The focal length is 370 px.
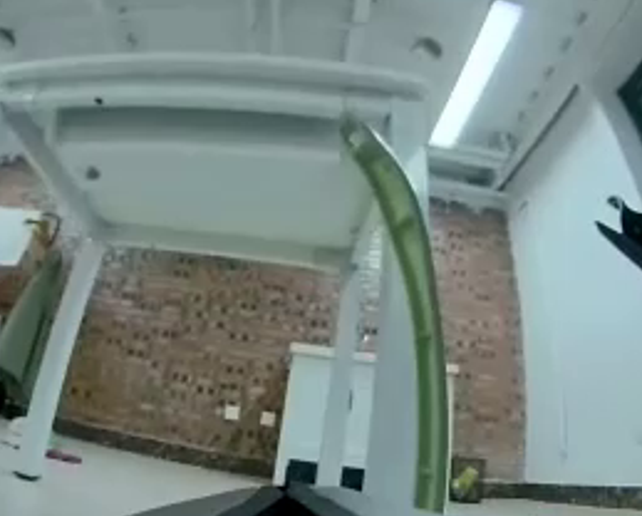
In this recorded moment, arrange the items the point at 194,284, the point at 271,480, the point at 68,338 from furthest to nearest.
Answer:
the point at 194,284
the point at 271,480
the point at 68,338

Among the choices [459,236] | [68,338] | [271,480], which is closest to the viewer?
[68,338]

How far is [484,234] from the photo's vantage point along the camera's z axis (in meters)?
3.199

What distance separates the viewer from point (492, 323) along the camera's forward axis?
109.89 inches

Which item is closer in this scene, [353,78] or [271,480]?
[353,78]

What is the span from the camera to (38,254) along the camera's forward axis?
224.1 centimetres

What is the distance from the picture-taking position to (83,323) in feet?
7.757

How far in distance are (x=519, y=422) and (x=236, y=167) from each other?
2.760 meters

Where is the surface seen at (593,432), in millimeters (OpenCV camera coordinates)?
(1609, 960, 1812)

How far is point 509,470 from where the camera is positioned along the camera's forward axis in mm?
2264

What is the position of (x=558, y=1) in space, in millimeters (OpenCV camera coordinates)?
(1600, -1722, 2091)

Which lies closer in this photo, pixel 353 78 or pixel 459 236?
pixel 353 78

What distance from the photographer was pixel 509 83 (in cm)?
271.6

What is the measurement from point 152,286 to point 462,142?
272.3cm

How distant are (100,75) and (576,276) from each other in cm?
275.0

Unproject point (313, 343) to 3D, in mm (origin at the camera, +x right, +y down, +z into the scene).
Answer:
(-45, 590, 2539)

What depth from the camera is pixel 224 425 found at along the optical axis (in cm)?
218.5

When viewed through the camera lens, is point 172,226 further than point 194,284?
No

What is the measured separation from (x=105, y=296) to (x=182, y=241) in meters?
1.964

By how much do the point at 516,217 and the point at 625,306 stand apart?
147.3cm

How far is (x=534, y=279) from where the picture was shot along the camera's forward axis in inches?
109.32

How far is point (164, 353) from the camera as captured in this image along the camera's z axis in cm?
235.5

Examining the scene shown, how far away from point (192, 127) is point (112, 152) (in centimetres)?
14.8
